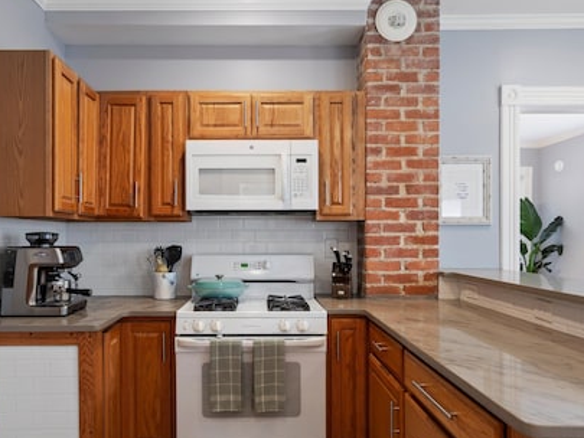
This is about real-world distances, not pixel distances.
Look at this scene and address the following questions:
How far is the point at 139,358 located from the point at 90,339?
19.6 inches

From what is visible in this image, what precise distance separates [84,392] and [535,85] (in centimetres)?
335

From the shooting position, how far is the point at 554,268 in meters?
7.39

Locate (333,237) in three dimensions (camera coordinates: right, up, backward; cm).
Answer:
(28, -13, -328)

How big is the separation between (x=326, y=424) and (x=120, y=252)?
1757 millimetres

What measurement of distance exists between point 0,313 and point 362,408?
6.39ft

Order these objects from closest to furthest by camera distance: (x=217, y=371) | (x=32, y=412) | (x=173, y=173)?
(x=32, y=412) < (x=217, y=371) < (x=173, y=173)

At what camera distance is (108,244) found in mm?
3180

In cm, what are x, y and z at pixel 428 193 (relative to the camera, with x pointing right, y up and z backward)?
(86, 15, -305)

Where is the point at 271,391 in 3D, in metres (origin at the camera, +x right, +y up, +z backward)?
(-0.11, -0.89, -2.37)

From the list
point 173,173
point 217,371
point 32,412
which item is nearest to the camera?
point 32,412

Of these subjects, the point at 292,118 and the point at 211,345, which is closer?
the point at 211,345

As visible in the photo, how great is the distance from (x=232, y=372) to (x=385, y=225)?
4.38 feet

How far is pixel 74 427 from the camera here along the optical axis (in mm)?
2024

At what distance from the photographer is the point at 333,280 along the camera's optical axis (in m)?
3.03

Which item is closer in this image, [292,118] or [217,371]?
[217,371]

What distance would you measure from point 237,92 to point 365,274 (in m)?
1.41

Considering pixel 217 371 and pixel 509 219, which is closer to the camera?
pixel 217 371

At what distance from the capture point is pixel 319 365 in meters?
2.48

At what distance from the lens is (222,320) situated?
246 centimetres

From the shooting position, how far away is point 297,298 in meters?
2.88

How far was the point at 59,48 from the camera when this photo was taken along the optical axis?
3117 mm

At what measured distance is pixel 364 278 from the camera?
3.06m
